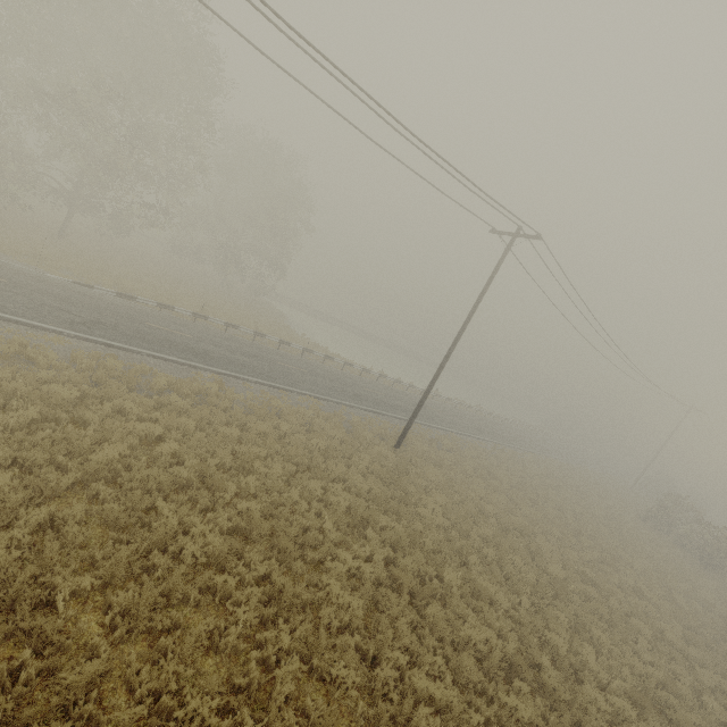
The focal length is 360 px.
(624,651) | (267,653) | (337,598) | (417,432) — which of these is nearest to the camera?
(267,653)

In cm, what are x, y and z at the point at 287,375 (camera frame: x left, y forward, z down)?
(445, 2141, 70)

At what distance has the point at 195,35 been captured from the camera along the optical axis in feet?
74.9

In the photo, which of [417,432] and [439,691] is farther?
[417,432]

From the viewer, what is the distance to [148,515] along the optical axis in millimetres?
8156

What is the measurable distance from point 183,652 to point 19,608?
242 cm

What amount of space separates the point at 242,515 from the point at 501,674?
6.96 m

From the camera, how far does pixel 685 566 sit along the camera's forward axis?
22.7 metres

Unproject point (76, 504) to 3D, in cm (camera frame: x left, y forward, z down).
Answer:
(550, 698, 271)

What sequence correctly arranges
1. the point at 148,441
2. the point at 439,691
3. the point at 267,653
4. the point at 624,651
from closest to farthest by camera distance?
1. the point at 267,653
2. the point at 439,691
3. the point at 148,441
4. the point at 624,651

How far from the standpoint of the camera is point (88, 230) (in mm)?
33562

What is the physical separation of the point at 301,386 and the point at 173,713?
1618 cm

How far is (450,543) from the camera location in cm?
1273

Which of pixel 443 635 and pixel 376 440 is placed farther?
pixel 376 440

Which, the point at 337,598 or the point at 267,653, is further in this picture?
the point at 337,598

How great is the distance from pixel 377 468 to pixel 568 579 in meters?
8.57

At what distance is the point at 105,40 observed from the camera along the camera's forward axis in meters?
23.5

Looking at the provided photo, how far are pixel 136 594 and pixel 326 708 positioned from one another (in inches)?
141

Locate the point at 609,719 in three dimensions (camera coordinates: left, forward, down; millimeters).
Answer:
(-5724, 8461, 8289)

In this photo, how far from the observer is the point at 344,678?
268 inches

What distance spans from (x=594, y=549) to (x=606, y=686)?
956cm

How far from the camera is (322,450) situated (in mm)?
14547
